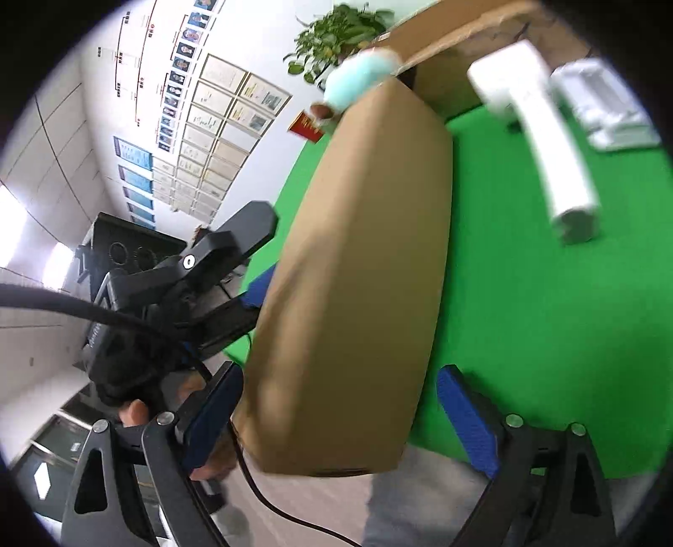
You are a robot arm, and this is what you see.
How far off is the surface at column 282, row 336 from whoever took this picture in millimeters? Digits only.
106
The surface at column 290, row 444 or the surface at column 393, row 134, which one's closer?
surface at column 290, row 444
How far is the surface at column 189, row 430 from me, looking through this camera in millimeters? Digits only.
63
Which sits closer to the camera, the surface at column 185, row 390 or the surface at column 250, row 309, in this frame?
surface at column 185, row 390
